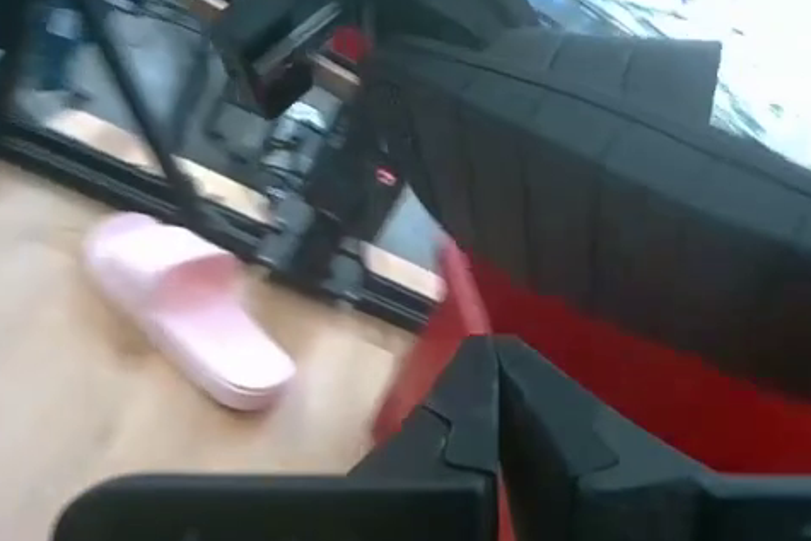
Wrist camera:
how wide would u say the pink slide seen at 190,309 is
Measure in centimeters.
10.8 centimeters, roughly.
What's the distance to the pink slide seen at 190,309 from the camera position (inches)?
It's 19.7 inches away.
